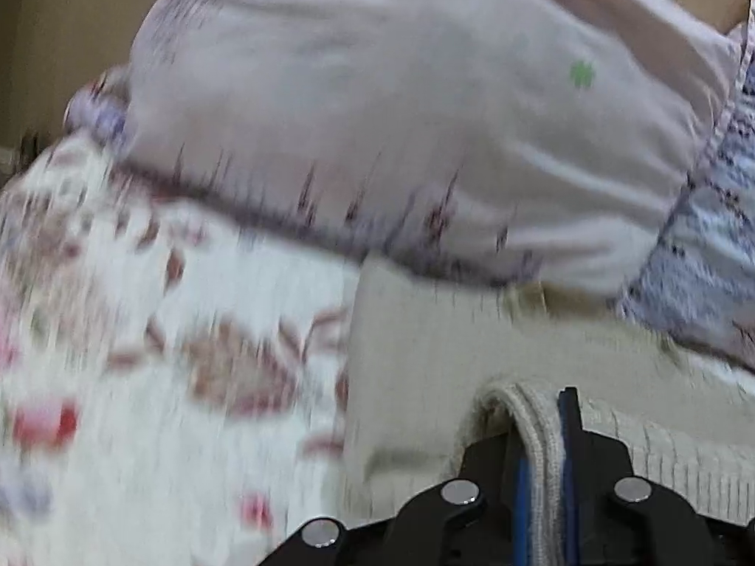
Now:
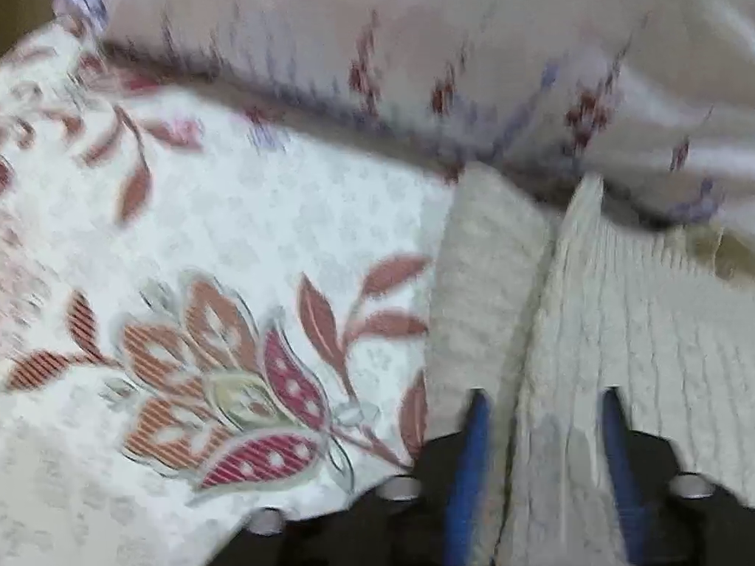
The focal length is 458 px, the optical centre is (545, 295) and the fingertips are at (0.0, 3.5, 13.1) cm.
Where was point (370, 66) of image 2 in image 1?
[310, 198]
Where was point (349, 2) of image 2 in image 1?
[297, 159]
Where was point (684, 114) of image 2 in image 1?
[497, 212]
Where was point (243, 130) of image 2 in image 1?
[234, 231]
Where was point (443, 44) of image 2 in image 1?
[351, 185]
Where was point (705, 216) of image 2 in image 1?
[530, 275]
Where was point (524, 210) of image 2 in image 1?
[406, 282]
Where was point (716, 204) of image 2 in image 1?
[537, 267]
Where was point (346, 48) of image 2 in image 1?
[296, 187]
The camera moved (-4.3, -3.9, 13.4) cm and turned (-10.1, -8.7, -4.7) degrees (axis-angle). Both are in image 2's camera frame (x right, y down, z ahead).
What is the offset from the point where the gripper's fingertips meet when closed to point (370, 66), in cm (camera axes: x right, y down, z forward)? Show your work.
Match in image 1: (310, 198)
Lens distortion: too large to triangulate
Estimated depth ≈ 17.0 cm
Right of the camera ≈ -7.6 cm
Down from the camera ≈ -9.9 cm
From the fingertips = (right, down, depth) − fingertips = (-7.6, -9.9, 17.0) − (0.0, 3.5, 13.1) = (-7.6, -13.4, 3.9) cm
Between the fingers? no
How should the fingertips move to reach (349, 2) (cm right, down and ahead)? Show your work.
Match in image 1: (297, 159)
Lens distortion: too large to triangulate
Estimated depth ≈ 14.4 cm
Right of the camera ≈ -7.9 cm
Down from the camera ≈ -11.8 cm
From the fingertips = (right, down, depth) − fingertips = (-7.9, -11.8, 14.4) − (0.0, 3.5, 13.1) = (-7.9, -15.3, 1.3) cm
Between the fingers? no
